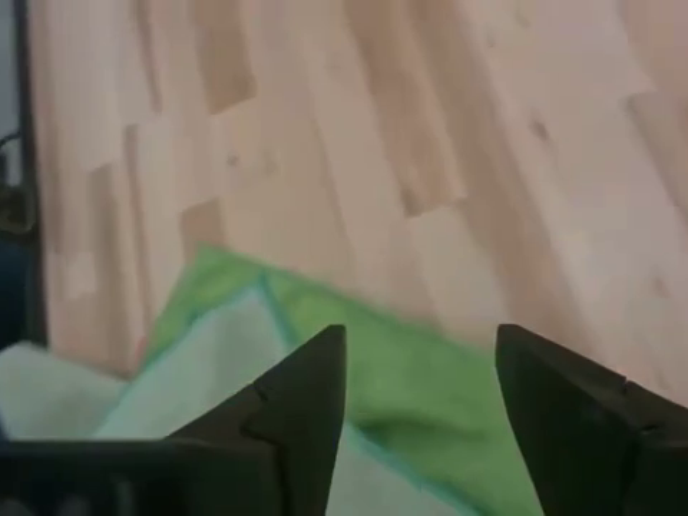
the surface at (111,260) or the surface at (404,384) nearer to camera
the surface at (404,384)

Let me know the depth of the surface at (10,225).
about 40.2 centimetres

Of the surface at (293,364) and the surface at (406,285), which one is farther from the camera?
the surface at (406,285)

